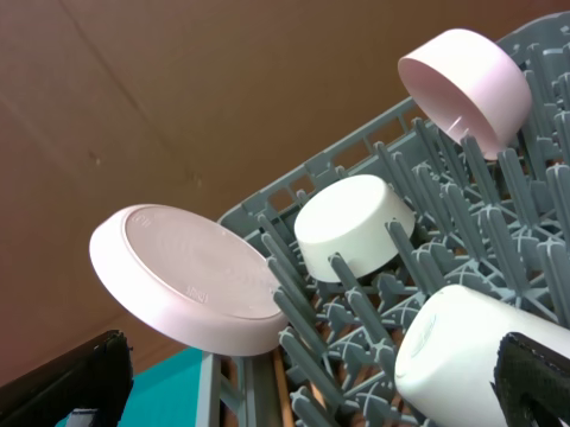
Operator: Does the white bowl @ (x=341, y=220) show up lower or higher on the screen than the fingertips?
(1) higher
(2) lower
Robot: 1
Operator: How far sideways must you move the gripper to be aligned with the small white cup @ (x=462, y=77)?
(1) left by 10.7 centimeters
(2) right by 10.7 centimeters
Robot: 2
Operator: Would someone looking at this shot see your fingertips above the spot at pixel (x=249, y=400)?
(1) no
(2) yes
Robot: 2
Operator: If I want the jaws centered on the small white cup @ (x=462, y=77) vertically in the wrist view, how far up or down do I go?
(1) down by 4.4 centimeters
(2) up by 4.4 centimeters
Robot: 2
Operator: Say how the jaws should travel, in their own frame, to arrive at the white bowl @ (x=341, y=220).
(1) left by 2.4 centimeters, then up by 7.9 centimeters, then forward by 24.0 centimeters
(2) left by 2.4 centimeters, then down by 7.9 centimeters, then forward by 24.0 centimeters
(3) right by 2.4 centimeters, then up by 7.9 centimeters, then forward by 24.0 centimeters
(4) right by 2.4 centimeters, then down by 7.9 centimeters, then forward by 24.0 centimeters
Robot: 4
